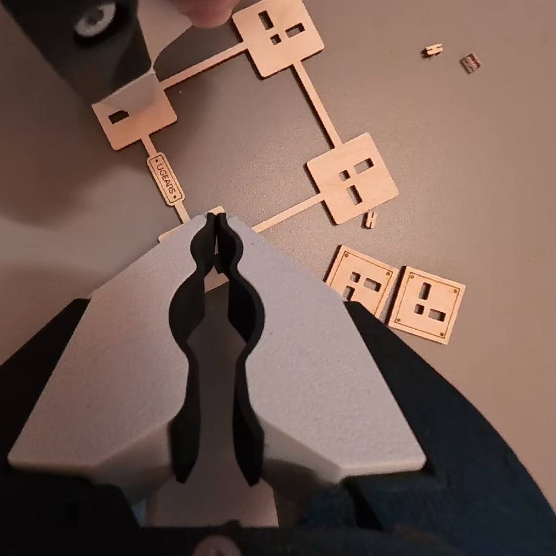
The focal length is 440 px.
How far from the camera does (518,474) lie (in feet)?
0.229

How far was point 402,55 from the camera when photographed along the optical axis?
0.166 m

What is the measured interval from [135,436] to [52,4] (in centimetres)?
5.8

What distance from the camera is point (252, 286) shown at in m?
0.100

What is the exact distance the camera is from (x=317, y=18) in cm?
16.1

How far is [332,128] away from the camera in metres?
0.161

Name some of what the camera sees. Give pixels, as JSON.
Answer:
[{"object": "plain grey tabletop", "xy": [544, 471]}]

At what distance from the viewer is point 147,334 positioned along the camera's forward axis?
84 mm

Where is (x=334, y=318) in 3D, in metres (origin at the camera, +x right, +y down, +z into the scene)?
(0.011, 0.008, 0.093)

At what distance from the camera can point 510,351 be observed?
175 mm

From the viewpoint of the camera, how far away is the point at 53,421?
6.6 centimetres

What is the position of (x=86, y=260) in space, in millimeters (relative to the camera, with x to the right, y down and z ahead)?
(-69, -6, 149)

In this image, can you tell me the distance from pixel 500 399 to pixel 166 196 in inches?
5.53
